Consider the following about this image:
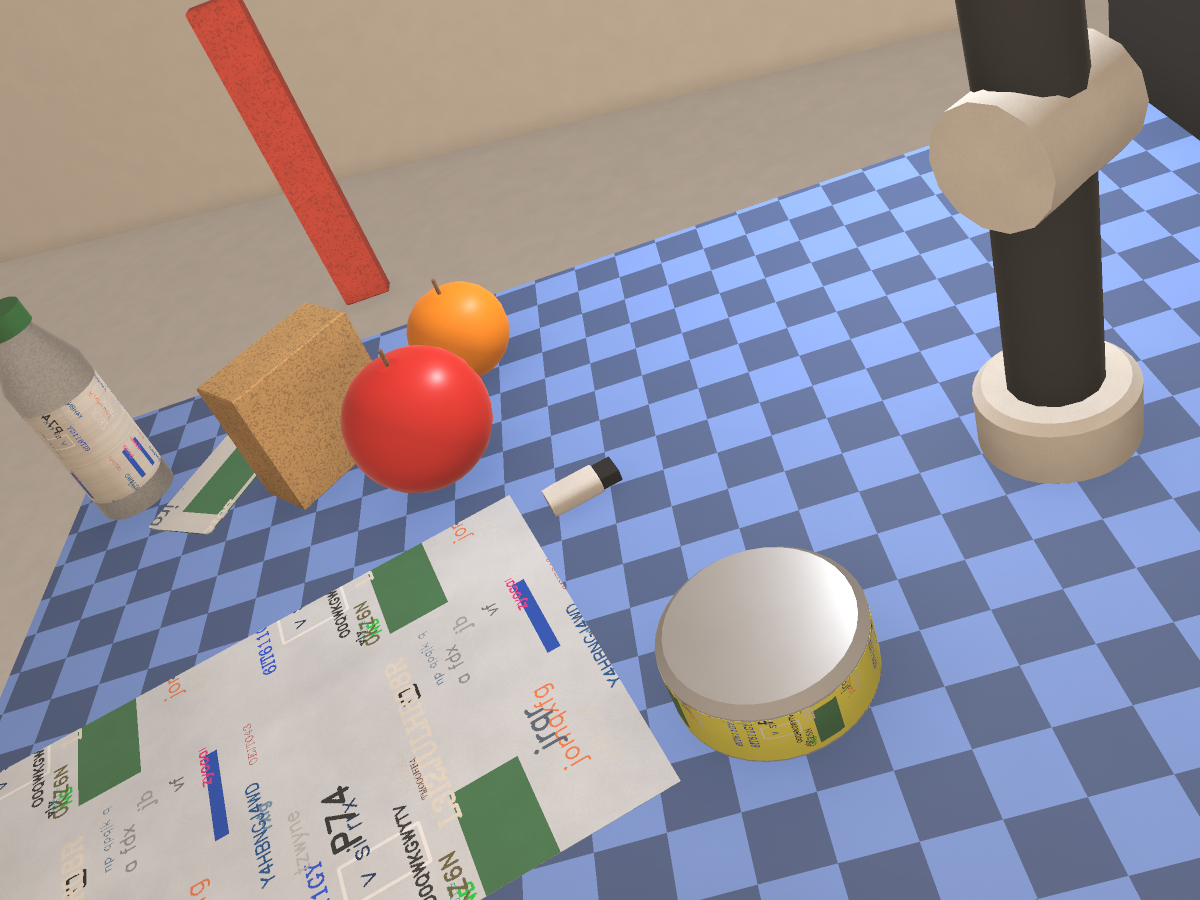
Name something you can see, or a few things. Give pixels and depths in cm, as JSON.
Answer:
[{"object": "bottle", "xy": [78, 417], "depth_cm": 64.7}, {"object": "plug", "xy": [581, 486], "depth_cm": 55.6}]

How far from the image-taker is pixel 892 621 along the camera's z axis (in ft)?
1.465

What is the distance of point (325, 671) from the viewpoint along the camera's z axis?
0.530 metres

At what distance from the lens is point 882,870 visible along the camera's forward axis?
372 mm

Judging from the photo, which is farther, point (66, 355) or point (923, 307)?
point (66, 355)

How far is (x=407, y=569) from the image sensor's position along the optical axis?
0.567m

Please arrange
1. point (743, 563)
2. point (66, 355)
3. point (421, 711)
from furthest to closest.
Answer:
1. point (66, 355)
2. point (421, 711)
3. point (743, 563)

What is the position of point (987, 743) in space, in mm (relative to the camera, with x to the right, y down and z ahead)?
(139, 106, 394)

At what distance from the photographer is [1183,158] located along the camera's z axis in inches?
24.42

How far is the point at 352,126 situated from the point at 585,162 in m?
0.821

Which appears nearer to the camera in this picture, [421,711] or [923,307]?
[421,711]

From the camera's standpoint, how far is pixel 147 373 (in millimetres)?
2861

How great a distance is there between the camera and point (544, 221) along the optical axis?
2.788 m

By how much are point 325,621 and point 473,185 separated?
2683 mm

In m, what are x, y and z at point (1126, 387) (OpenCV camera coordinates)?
(0.218, -0.026, 0.454)

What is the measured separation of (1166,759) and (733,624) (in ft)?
0.507

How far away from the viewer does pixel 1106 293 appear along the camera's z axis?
21.86 inches

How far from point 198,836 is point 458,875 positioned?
133 mm
